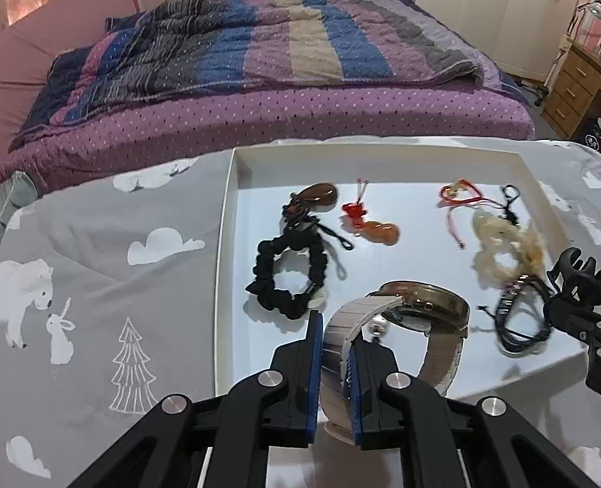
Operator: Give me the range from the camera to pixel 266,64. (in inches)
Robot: The camera is 35.3 in from pixel 266,64.
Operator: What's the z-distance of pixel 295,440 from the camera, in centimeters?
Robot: About 6.5 cm.
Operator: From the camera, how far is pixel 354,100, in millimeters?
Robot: Pixel 354,100 sits about 874 mm away.
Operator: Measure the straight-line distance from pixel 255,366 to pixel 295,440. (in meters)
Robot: Roughly 0.153 m in a straight line.
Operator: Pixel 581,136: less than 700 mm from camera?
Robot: No.
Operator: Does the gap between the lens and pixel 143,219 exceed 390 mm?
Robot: No.
